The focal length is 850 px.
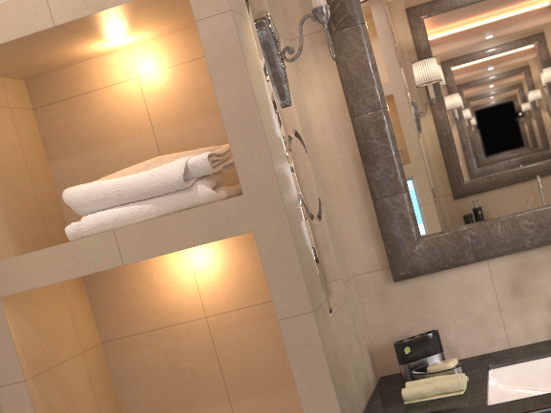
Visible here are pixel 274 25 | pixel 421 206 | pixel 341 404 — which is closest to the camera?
pixel 341 404

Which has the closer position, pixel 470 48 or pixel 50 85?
pixel 470 48

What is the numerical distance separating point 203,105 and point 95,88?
0.29 meters

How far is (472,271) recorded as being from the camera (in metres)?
2.16

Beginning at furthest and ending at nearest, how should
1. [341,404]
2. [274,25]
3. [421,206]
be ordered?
[421,206], [274,25], [341,404]

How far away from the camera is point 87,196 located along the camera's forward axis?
6.33ft

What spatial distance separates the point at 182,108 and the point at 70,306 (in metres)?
0.58

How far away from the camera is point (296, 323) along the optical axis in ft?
5.80

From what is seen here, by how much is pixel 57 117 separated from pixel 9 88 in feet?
0.45

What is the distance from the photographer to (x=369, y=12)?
7.09 feet

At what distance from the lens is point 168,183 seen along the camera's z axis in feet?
6.04

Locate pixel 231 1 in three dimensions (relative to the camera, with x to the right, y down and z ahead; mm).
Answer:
(-88, -420, 1778)

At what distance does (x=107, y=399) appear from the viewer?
7.38 ft

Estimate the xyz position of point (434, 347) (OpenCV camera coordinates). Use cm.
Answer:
(40, 36, 210)

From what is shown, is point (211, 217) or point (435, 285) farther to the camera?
point (435, 285)

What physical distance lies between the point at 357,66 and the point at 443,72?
8.6 inches

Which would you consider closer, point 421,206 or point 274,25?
point 274,25

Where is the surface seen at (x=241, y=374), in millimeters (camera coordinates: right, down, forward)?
(-89, 438, 2205)

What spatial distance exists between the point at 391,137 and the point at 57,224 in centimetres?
89

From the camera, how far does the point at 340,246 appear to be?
2186 mm

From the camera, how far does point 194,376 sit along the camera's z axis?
2.24 meters

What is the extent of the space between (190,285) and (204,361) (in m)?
0.20

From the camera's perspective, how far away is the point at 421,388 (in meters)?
1.89
